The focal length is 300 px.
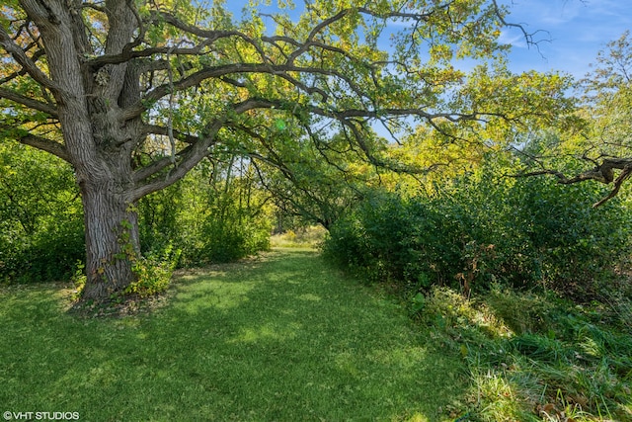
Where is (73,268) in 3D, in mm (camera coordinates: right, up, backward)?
(-5280, -1247, -6496)

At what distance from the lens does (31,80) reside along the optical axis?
511 cm

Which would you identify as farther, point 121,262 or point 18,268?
point 18,268

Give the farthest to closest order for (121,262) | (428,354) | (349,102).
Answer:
(349,102) → (121,262) → (428,354)

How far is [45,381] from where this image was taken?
281cm

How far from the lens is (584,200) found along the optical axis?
4121 millimetres

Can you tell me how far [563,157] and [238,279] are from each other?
644 centimetres

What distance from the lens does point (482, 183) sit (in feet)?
16.5

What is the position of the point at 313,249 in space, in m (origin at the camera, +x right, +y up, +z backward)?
(-0.11, -1.78, -13.81)

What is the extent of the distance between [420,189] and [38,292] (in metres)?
7.76

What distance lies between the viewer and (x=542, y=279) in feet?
13.8

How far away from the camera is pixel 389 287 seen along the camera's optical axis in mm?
5711

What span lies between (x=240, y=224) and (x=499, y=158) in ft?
24.0

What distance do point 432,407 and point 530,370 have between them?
2.99 feet

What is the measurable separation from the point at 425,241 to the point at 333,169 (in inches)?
134

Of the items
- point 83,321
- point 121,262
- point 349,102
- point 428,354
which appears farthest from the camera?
point 349,102

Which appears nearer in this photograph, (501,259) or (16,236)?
(501,259)

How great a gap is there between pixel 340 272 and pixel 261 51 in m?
5.00

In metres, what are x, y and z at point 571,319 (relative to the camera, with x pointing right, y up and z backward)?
(2.88, -1.23, -3.37)

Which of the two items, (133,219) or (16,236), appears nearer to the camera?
(133,219)

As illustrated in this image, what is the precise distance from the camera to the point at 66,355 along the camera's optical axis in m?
3.30

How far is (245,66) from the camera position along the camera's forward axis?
17.0 ft

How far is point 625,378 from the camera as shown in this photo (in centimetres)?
244
